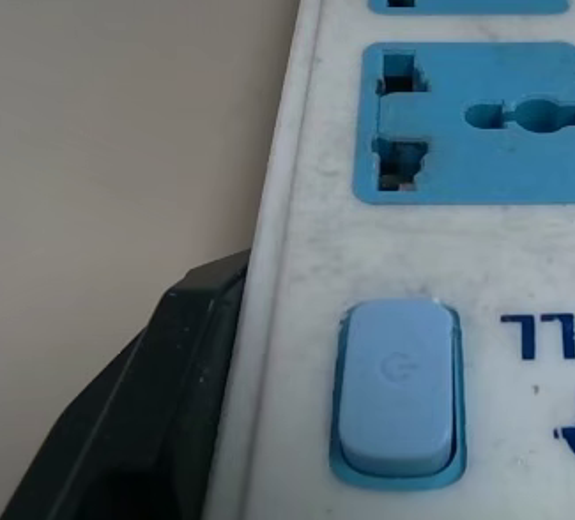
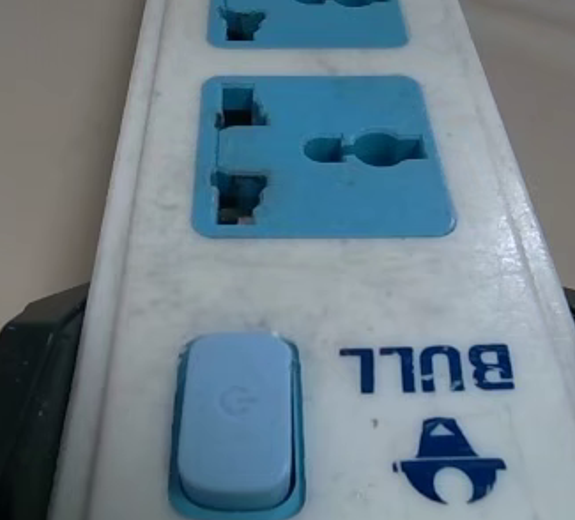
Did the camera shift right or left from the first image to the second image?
right
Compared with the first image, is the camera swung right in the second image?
yes
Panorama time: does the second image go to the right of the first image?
yes
